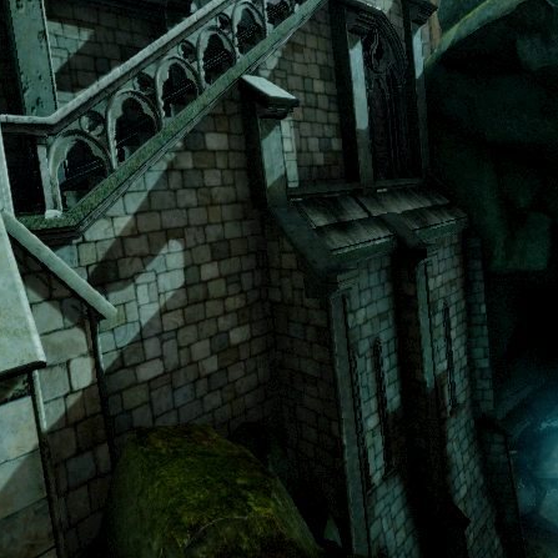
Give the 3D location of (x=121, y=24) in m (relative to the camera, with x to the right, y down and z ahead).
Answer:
(-3.48, -5.64, 8.02)

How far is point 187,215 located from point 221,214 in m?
0.73

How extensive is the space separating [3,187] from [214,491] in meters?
4.02

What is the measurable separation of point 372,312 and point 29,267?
22.2 feet

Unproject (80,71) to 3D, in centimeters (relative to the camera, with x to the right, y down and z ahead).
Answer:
(-409, -428, 751)

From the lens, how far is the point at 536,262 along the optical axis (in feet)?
39.8

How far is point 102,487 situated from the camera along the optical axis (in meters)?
5.33

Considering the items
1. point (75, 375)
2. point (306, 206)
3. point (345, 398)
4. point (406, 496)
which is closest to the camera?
point (75, 375)

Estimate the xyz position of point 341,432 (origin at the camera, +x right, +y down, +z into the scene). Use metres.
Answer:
(1.05, 2.64, 7.45)

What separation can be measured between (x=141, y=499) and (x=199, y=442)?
930 mm

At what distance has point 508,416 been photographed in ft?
63.0

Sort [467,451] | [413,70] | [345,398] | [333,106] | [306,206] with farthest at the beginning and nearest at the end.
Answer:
[467,451], [413,70], [333,106], [306,206], [345,398]

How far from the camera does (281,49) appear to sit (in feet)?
26.4

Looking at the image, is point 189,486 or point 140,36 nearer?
point 189,486

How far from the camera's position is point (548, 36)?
739cm

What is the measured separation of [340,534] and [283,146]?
24.0 ft

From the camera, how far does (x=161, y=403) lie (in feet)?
21.8

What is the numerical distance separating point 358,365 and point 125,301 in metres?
5.03

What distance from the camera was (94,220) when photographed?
221 inches

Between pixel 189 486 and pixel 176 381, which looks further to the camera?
pixel 176 381

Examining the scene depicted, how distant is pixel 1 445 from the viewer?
141 inches

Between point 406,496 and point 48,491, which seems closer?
point 48,491

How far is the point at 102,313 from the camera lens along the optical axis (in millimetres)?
5074
